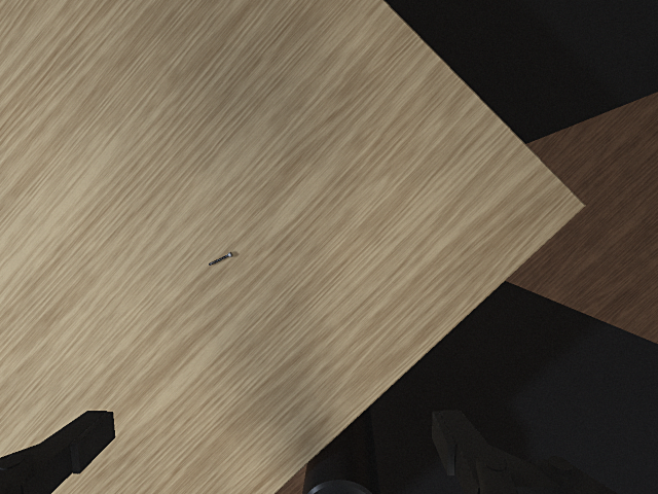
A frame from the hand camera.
Determine the vertical component, in the gripper camera image, of the bolt's offset from the gripper's pointing line. Report lengths in centimetres. Return JSON. Count down as positive.
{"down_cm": -2.2}
How big a vertical shift, in the gripper's frame, aims the gripper at the spot at [195, 40]? Report lengths in centimetres. Return JSON. Use signs: + is down.
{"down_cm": -23.6}
Side offset from my fingertips to the spot at [446, 214]? Report lengths in centimetres. Return JSON. Positive means right.
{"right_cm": 13.1}
in the cam frame, jaws up or down toward the spot at [446, 214]
Return JSON.
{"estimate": "up"}
